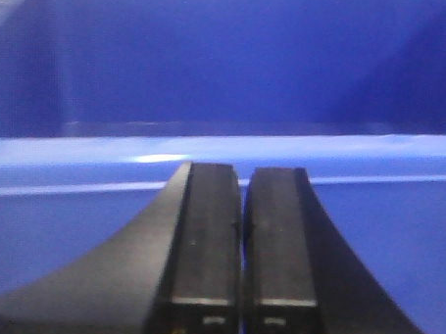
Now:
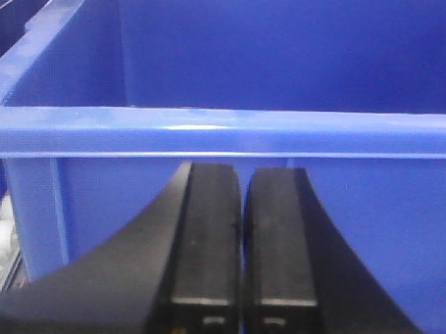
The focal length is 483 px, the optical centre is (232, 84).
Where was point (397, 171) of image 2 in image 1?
hidden
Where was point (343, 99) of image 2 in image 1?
[289, 112]
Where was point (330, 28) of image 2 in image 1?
[274, 41]
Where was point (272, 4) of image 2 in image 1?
[213, 17]
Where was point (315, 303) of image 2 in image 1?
on the gripper
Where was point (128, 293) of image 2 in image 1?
on the gripper
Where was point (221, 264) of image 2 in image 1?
on the gripper
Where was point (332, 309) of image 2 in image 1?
on the gripper
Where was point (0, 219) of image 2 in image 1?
out of view
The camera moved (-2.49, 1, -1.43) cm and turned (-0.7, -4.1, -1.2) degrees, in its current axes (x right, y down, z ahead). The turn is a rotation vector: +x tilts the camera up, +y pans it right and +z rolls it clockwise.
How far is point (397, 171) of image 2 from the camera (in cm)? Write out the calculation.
In image 1: hidden, so can't triangulate
Depth ≈ 22.5 cm
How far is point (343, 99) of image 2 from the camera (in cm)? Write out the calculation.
In image 1: (289, 112)
Lens distortion: small
Without the rotation = (289, 112) rotated by (0.7, 4.1, 1.2) degrees = (324, 108)
Disparity in x = 324 - 343 = -19 px
Pixels from centre = 324 - 232 = 92 px
Depth = (focal length * move right - pixels from centre * move ahead) / disparity = (483 * (-2.49) - 92 * (-1.43)) / (-19) = (-1202.67 - (-131.56)) / (-19) = -1071.11 / (-19) = 56.4 cm
